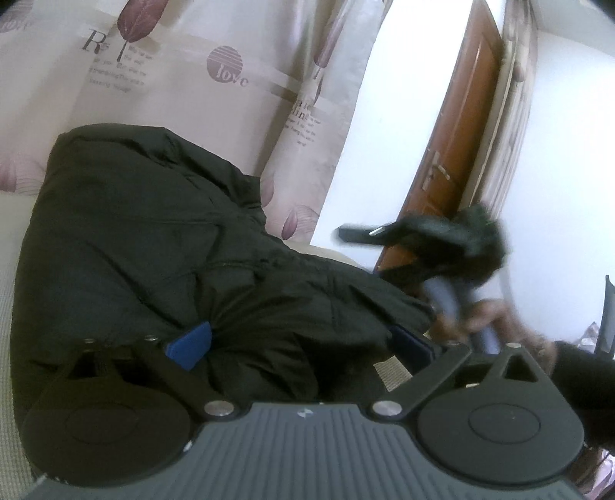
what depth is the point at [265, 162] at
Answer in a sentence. From the viewpoint of this photo, the point at [265, 162] is 616 millimetres away.
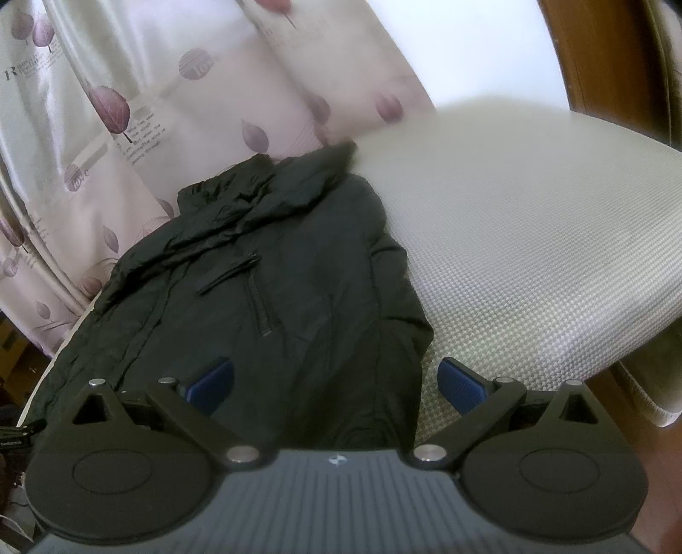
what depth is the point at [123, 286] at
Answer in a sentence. From the viewpoint of this photo, the point at [123, 286] is 440 millimetres away.
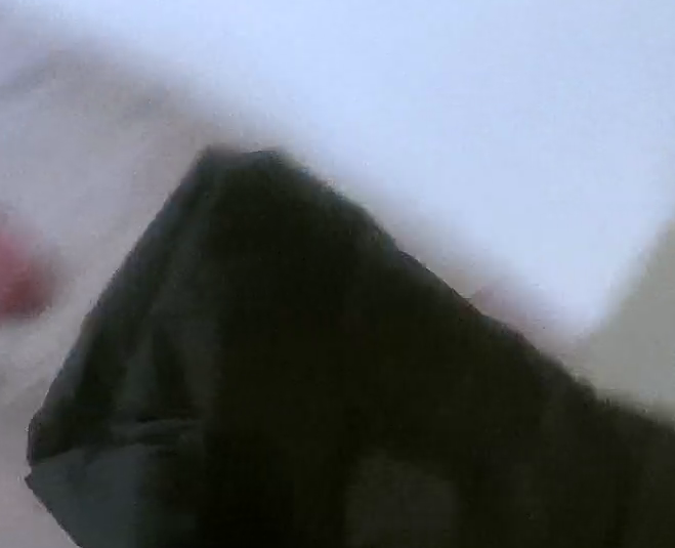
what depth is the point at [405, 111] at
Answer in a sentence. From the viewpoint of this photo, the point at [405, 111] is 480 millimetres away.
